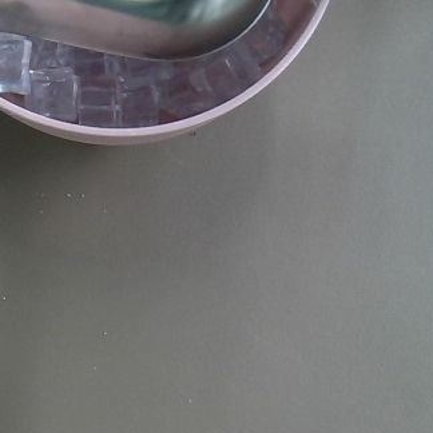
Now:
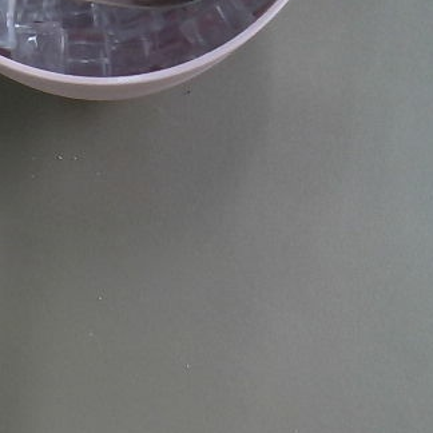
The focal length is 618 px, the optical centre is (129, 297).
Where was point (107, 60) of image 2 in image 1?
[118, 107]
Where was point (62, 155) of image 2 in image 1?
[70, 193]
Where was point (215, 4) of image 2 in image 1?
[224, 57]
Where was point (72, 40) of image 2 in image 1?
[84, 87]
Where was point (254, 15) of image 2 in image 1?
[261, 67]
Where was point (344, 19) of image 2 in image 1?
[346, 65]
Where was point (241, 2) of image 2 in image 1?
[248, 53]
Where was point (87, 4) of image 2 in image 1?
[99, 54]
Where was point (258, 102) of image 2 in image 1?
[262, 144]
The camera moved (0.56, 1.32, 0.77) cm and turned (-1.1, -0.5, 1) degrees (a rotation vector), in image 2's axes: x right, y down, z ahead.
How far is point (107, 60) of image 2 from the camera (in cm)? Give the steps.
In image 1: (118, 107)
Lens distortion: small
Corrected for the turn = (118, 107) rotated by (1.1, 0.5, -1) degrees = (120, 94)
Disparity in y = 94 − 60 = 34 px
Pixels from centre = 94 − 297 = -203 px
Depth = (focal length × move down − pixels from centre × move ahead) / disparity = (618 × 1.32 − (-203) × 0.77) / 34 = (815.76 − (-156.31)) / 34 = 972.07 / 34 = 28.6 cm
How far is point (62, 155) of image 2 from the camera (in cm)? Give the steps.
In image 1: (70, 193)
Lens distortion: small
Corrected for the turn = (70, 193) rotated by (1.1, 0.5, -1) degrees = (73, 182)
Disparity in y = 182 − 155 = 27 px
Pixels from centre = 182 − 297 = -115 px
Depth = (focal length × move down − pixels from centre × move ahead) / disparity = (618 × 1.32 − (-115) × 0.77) / 27 = (815.76 − (-88.55)) / 27 = 904.31 / 27 = 33.5 cm
